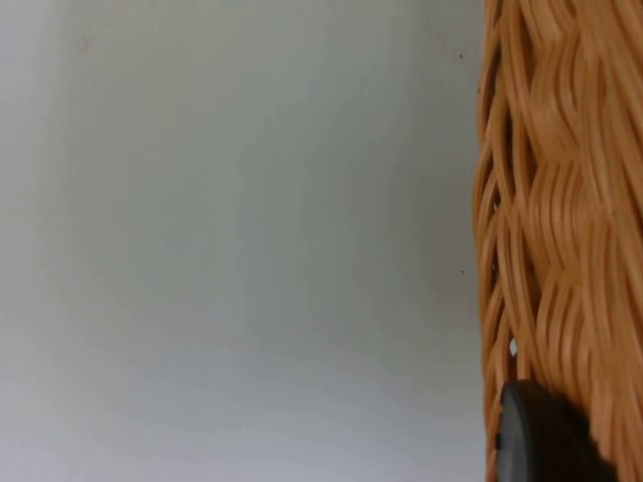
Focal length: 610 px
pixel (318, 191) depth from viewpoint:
30 cm
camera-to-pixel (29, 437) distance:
24 cm
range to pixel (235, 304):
28 cm
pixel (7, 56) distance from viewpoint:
26 cm
